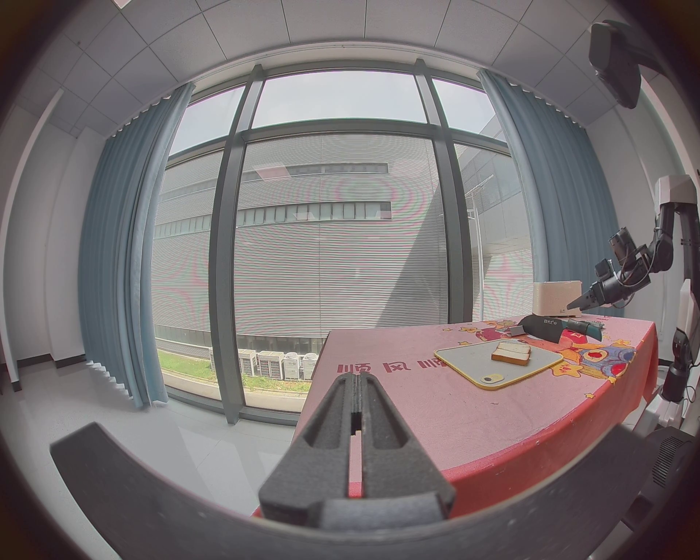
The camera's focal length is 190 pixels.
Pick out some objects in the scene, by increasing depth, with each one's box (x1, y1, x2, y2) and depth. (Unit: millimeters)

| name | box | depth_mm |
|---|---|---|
| bread slice | [491, 342, 530, 365] | 311 |
| white cutting board | [434, 339, 563, 390] | 333 |
| white air conditioner unit | [238, 349, 256, 376] | 1089 |
| white air conditioner unit | [258, 351, 284, 380] | 1092 |
| white air conditioner unit | [284, 352, 301, 380] | 1094 |
| white air conditioner unit | [302, 353, 318, 380] | 1096 |

